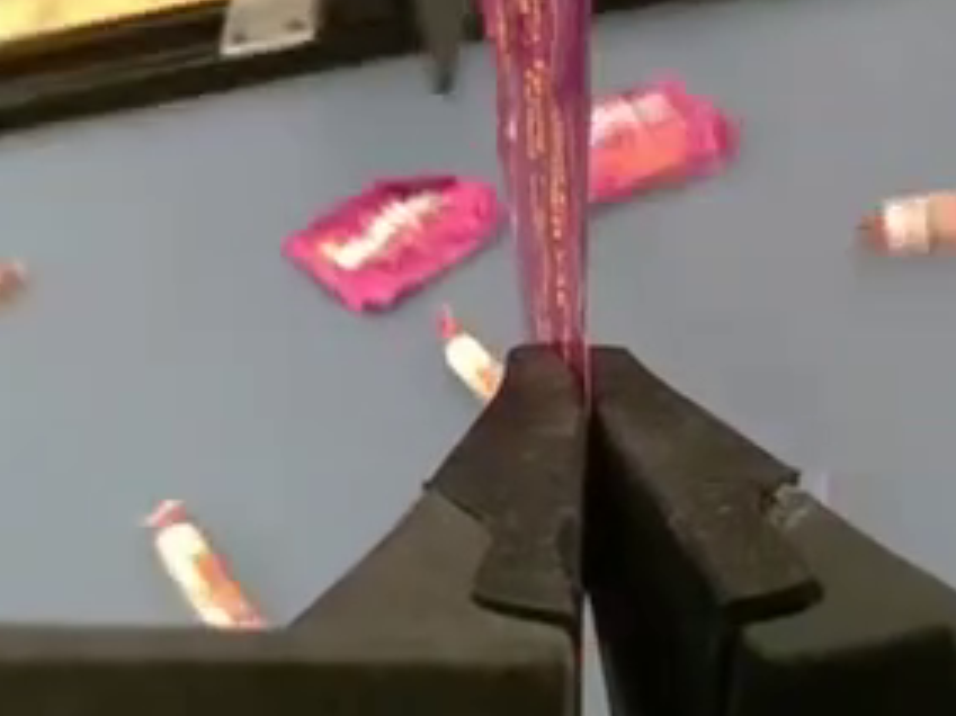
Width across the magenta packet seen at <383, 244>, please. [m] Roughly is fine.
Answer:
It measures about 0.08m.
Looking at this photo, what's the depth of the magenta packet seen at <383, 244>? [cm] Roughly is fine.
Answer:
47cm or so.
